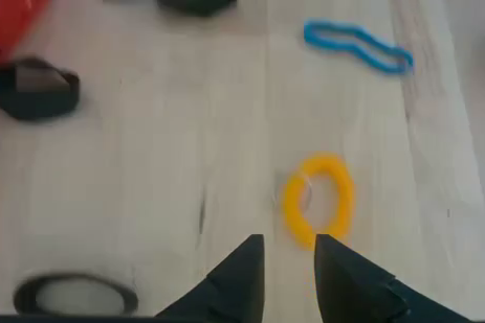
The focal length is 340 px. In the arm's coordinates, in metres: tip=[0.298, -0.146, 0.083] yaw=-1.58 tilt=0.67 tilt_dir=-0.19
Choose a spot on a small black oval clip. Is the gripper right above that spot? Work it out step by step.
Small black oval clip: at (30, 89)
Spot straight below the gripper: (254, 271)
Error right in the picture ≈ -0.127 m
Error up in the picture ≈ 0.096 m
Picture right, in the arm's axes = (cos(yaw), sin(yaw)) = (cos(-1.58), sin(-1.58)) = (-0.009, -1.000)
Picture up, in the arm's axes = (-sin(yaw), cos(yaw)) = (1.000, -0.009)
Move = error right × picture right + error up × picture up = -0.127 × (-0.009, -1.000) + 0.096 × (1.000, -0.009) = (0.097, 0.126) m
Target = tip + move = (0.298, -0.146) + (0.097, 0.126) = (0.395, -0.020) m
Length of the move = √(0.097² + 0.126²) = 0.159 m
Lined up (within 0.02 m)? 0.159 ≥ 0.02, so no
